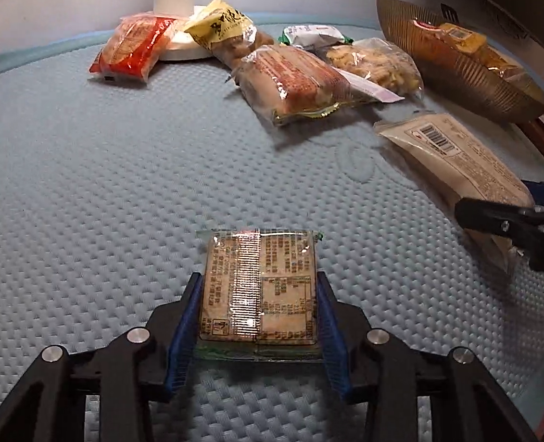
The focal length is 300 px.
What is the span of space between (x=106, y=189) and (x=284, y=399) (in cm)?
12.6

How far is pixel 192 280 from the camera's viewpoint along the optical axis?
10.4 centimetres

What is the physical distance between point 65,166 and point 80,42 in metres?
0.23

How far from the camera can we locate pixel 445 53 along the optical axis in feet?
0.72

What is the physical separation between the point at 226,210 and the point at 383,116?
0.15 m

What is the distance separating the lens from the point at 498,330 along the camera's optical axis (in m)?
0.12

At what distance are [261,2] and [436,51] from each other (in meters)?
0.28

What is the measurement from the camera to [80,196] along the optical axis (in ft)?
0.42

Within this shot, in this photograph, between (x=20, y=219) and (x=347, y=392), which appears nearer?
(x=347, y=392)

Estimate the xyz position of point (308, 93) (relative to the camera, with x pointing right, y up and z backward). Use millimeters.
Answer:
(24, 81, -175)

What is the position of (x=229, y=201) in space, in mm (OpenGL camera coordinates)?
(-20, 9, -140)

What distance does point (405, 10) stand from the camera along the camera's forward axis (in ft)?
1.03

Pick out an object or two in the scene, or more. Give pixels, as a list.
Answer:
- small clear cracker pack (259, 288)

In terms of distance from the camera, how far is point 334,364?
7.7 cm

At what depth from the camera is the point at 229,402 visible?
8.9cm

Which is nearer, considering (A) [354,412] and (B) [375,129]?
(A) [354,412]

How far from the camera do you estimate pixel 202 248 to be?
4.85 inches

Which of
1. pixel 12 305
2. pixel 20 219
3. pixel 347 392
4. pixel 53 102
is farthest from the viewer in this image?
pixel 53 102
